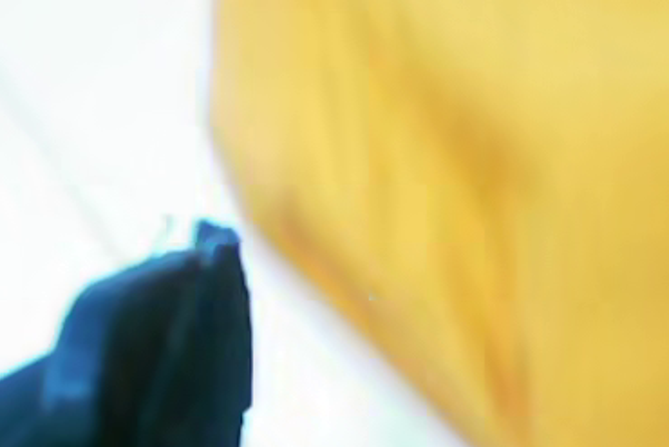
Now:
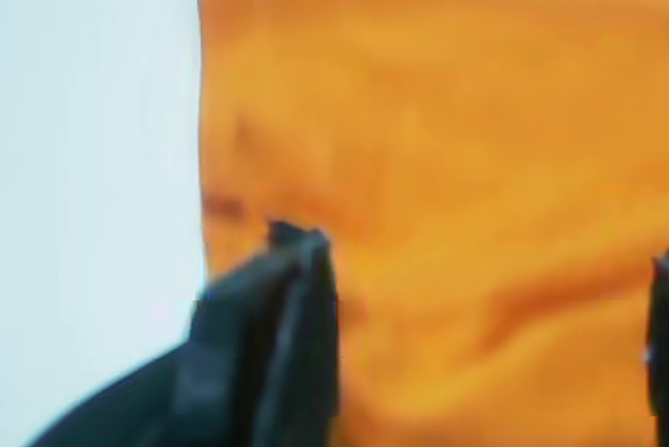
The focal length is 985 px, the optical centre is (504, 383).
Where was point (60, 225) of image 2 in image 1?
out of view
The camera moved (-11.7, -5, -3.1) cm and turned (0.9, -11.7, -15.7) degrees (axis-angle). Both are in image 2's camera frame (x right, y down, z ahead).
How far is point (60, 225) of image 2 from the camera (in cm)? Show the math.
In image 1: out of view, so can't triangulate
Depth by eye ≈ 26.1 cm
